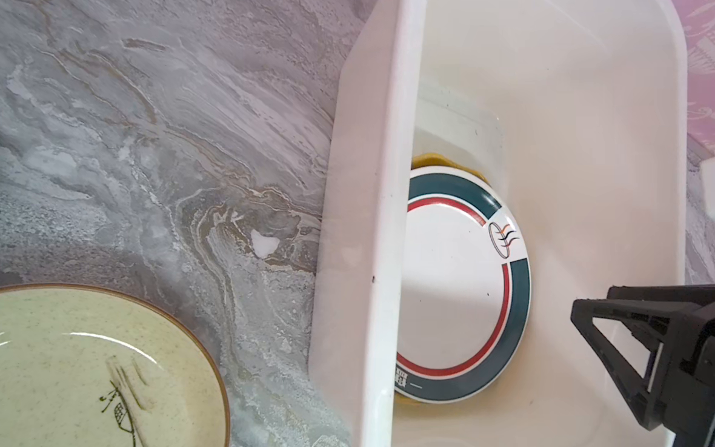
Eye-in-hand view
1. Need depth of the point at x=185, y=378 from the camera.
28.8 centimeters
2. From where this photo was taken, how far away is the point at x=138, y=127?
31.8 centimeters
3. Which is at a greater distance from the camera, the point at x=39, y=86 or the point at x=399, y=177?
the point at x=39, y=86
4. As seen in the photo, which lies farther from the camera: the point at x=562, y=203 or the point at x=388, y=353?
the point at x=562, y=203
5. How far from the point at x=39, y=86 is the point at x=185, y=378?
19.0 centimeters
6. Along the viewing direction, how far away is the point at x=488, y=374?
32.8 centimeters
